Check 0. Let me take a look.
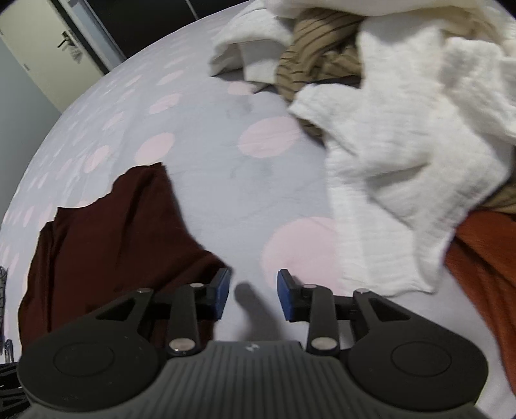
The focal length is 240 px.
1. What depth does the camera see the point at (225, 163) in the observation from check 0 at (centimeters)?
27.2 centimetres
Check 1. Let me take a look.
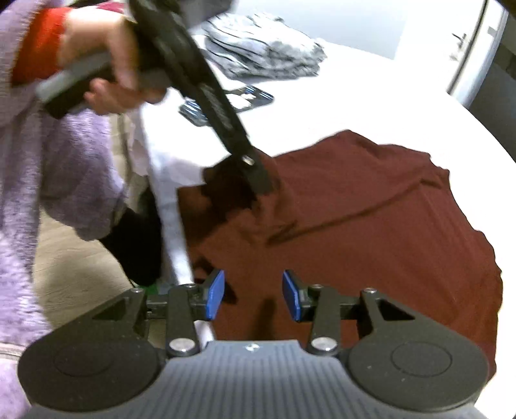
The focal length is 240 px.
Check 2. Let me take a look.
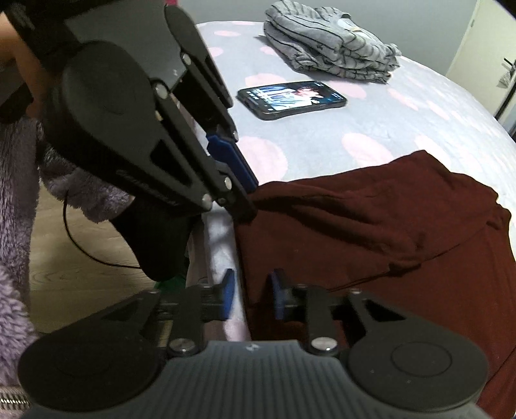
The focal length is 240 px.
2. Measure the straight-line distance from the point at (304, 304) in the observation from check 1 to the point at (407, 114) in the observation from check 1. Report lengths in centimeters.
58.7 centimetres
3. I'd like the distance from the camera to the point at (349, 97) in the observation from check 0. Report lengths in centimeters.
16.2 centimetres
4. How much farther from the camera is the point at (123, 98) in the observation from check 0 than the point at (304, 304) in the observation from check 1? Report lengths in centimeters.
48.0 centimetres
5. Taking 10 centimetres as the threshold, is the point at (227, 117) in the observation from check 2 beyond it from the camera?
yes
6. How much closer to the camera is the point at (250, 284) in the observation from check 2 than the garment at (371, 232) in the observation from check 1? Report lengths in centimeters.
7.7 centimetres
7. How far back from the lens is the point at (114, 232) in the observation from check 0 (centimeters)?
27.1 centimetres
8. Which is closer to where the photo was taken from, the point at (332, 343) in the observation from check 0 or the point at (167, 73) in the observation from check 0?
the point at (332, 343) in the observation from check 0
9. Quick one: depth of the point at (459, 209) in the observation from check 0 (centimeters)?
10.7 centimetres
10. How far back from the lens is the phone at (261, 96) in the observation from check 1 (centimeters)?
37.1 centimetres
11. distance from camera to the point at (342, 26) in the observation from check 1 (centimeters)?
141.3 centimetres
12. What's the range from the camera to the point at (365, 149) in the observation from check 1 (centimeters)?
30.4 centimetres
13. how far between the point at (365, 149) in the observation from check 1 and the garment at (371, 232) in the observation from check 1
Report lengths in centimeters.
14.1 centimetres
